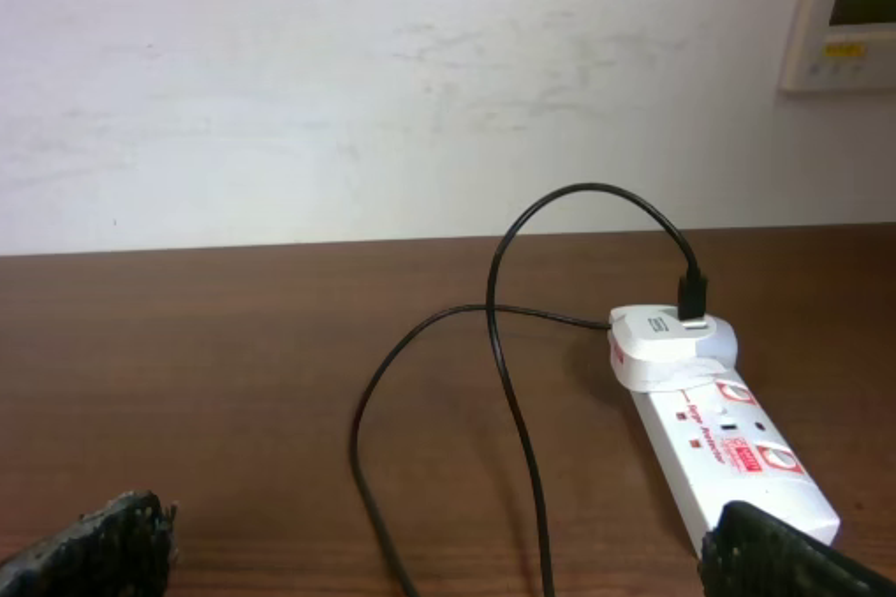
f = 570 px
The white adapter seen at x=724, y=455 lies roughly 251 mm from the fingertips.
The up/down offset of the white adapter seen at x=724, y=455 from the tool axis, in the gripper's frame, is 117 mm down.
